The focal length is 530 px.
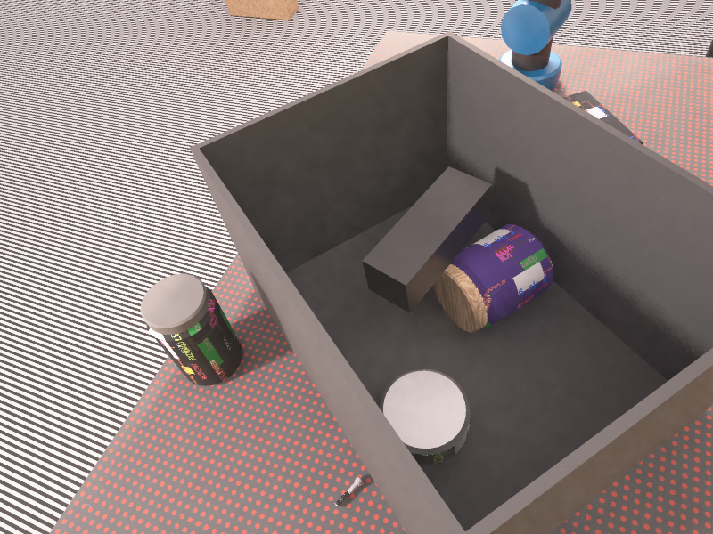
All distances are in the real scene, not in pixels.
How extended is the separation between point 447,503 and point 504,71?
1.334 feet

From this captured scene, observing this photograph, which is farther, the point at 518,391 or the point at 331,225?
the point at 331,225

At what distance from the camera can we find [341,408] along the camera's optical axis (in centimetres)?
43.2

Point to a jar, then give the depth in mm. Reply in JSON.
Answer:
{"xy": [192, 328], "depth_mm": 505}

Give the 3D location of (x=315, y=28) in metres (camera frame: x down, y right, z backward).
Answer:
(-1.141, -0.193, -2.523)

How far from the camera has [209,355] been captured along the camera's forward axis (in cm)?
53.8

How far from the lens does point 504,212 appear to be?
2.061ft

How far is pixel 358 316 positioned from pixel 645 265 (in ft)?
0.974

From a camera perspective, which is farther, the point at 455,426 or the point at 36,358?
the point at 36,358

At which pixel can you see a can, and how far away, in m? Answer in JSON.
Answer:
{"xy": [428, 414], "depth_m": 0.492}

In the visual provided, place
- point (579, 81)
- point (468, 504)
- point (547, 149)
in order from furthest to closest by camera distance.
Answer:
point (579, 81)
point (547, 149)
point (468, 504)

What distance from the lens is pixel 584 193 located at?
1.623ft

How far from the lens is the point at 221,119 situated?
84.32 inches

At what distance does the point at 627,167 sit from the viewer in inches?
17.12

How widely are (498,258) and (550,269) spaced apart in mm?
58

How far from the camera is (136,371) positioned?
144.2cm

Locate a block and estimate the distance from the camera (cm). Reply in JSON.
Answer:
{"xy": [428, 238], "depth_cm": 50.9}

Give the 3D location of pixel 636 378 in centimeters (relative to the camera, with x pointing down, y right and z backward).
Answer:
(11.1, 27.8, -52.5)

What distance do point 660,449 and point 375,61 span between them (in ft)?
2.481

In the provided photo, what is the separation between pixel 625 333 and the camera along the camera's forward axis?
542mm
